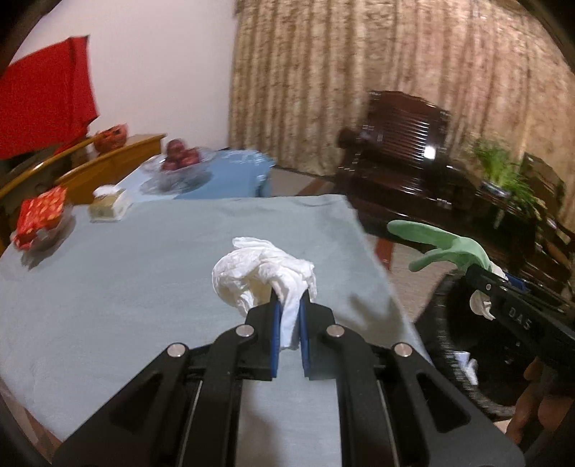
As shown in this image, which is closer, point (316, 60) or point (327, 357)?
point (327, 357)

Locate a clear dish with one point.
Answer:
(53, 235)

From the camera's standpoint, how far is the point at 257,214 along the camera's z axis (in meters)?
0.498

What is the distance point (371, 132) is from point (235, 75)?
168.4 centimetres

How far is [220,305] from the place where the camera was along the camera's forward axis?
0.305 metres

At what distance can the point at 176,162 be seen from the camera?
0.608 m

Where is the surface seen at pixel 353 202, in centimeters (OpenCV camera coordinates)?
(40.2, -21.0, 134.6)

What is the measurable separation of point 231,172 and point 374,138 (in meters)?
1.349

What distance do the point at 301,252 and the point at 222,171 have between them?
534 millimetres

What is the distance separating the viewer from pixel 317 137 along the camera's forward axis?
81.27 inches

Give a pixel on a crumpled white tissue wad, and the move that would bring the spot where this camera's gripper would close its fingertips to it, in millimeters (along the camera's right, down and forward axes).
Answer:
(262, 277), offset (-16, -10, 2)

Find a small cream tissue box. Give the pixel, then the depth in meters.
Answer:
(110, 205), 0.434 meters

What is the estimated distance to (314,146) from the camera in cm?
212.6

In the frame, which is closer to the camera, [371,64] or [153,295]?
[153,295]

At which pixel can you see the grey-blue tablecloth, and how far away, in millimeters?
(144,287), 309 millimeters

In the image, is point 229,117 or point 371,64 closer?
point 371,64

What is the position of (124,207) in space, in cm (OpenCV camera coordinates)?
(-46.7, -8.1, 49.4)

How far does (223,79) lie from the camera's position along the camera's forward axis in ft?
6.370

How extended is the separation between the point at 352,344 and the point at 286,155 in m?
2.393

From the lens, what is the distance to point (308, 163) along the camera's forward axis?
2.243 metres

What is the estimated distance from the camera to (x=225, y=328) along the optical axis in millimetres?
272
